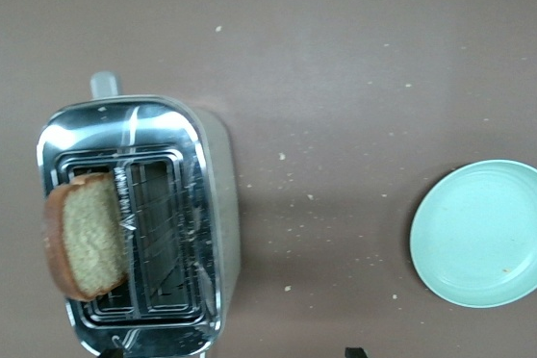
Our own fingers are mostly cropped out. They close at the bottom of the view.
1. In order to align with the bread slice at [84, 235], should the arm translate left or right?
Left
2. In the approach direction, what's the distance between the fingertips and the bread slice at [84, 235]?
14.8 cm
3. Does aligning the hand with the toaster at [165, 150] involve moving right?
No
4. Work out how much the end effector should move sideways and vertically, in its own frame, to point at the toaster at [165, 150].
7.0 cm left, 10.3 cm up
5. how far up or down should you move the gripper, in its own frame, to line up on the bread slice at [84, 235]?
3.2 cm up
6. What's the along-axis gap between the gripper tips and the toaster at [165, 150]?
16.2 cm
